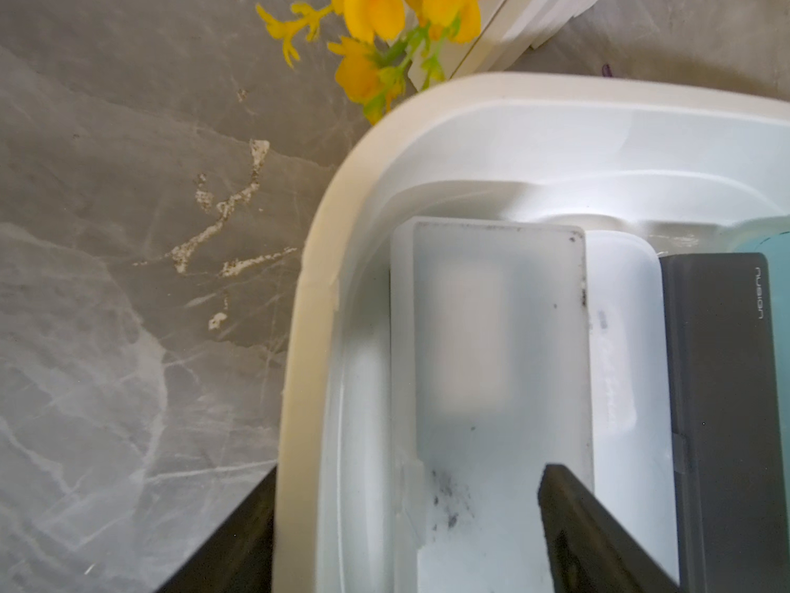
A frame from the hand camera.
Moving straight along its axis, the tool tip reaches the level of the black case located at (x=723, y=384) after 87 mm.
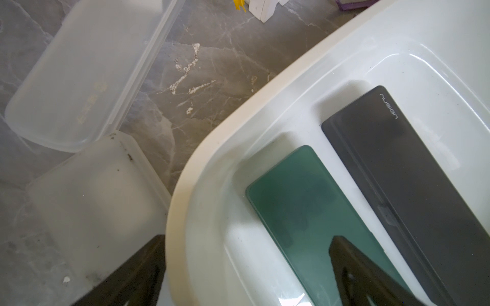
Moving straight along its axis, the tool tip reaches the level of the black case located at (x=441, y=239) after 39 mm.
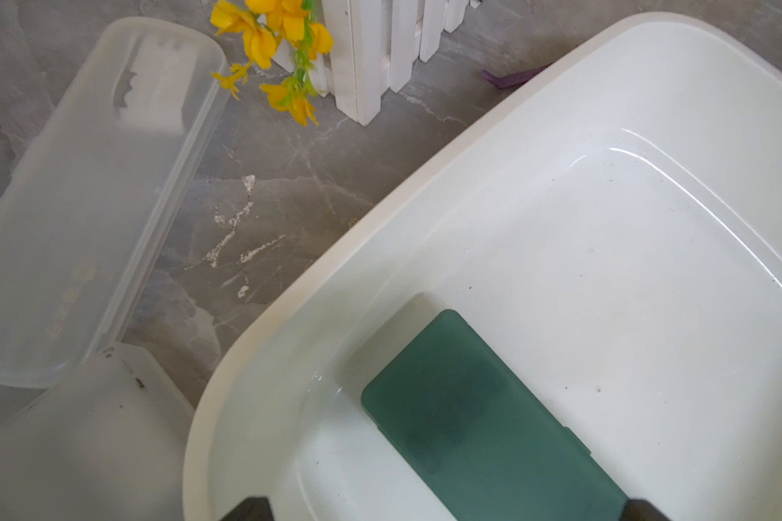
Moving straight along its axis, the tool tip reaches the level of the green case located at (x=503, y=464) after 73 mm.
